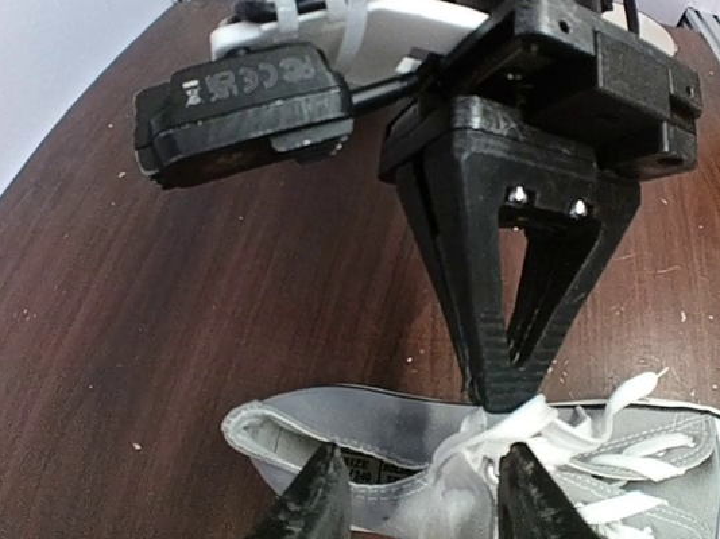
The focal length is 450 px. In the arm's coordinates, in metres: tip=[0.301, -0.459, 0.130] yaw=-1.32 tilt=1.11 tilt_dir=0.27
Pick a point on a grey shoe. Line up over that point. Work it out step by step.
Grey shoe: pixel (651, 468)
Spot straight below the gripper: (429, 488)
Offset right in the picture: about 0.086 m
Offset up in the picture: about 0.002 m
Picture right, in the arm's axes = (cos(yaw), sin(yaw)) = (cos(-1.32), sin(-1.32)) = (0.248, -0.969)
Picture up, in the arm's axes = (-sin(yaw), cos(yaw)) = (0.969, 0.248)
Move = offset right * picture right + offset up * picture up = 0.086 * (0.248, -0.969) + 0.002 * (0.969, 0.248) = (0.023, -0.083) m
Goal = tip + move = (0.301, -0.459) + (0.023, -0.083) = (0.324, -0.542) m
Length of the move = sqrt(0.023^2 + (-0.083)^2) = 0.086 m
Lined up to begin with (within 0.02 m)? 0.086 >= 0.02, so no
